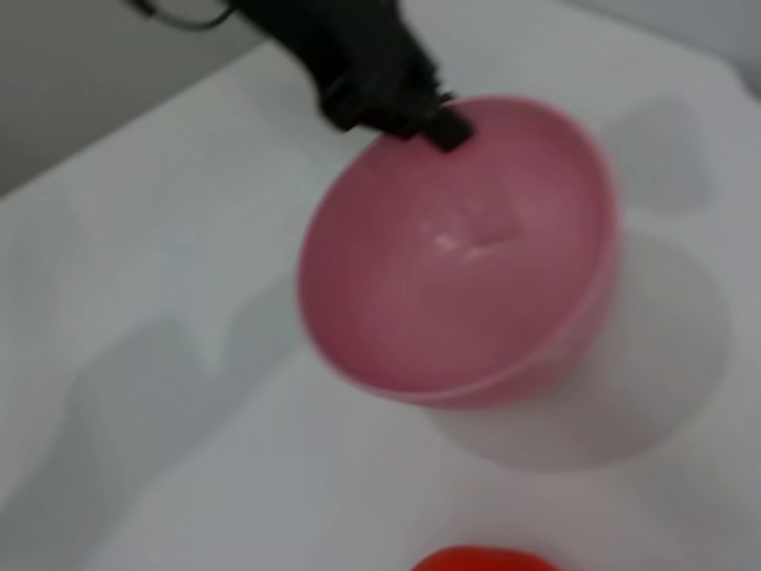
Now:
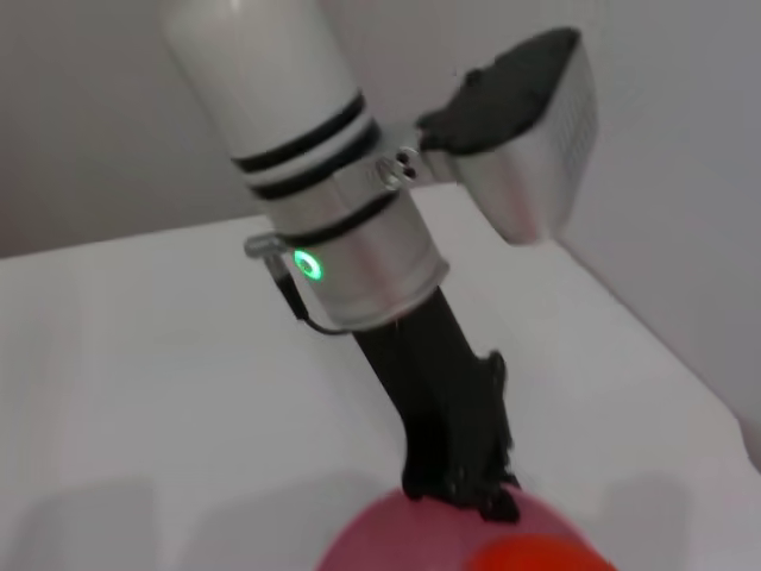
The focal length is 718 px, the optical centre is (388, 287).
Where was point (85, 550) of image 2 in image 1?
[116, 409]
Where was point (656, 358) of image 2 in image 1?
[647, 40]
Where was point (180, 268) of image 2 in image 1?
[145, 147]
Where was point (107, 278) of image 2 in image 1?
[82, 182]
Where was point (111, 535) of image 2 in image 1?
[136, 390]
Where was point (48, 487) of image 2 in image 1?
[72, 371]
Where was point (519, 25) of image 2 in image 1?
out of view
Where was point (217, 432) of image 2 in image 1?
[212, 272]
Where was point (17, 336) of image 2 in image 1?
[15, 259]
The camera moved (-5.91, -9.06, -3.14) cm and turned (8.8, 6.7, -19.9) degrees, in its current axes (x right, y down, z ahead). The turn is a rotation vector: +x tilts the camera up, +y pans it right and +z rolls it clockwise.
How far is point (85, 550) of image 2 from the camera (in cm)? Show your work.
In image 1: (116, 409)
Lens distortion: small
Corrected for the turn = (116, 409) rotated by (-8.8, -6.7, 19.9) degrees = (-41, 409)
Disparity in y = 409 - 550 = -141 px
Pixels from centre = 409 - 287 = 122 px
Depth = (focal length * move down - pixels from centre * move ahead) / disparity = (718 * (-9.06) - 122 * (-3.14)) / (-141) = (-6505.08 - (-383.08)) / (-141) = -6122 / (-141) = 43.4 cm
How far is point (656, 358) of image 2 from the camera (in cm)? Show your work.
In image 1: (647, 40)
Lens distortion: small
Corrected for the turn = (647, 40) rotated by (-8.8, -6.7, 19.9) degrees = (596, 244)
Disparity in y = 244 - 358 = -114 px
Pixels from centre = 244 - 287 = -43 px
Depth = (focal length * move down - pixels from centre * move ahead) / disparity = (718 * (-9.06) - (-43) * (-3.14)) / (-114) = (-6505.08 - 135.02) / (-114) = -6640.1 / (-114) = 58.2 cm
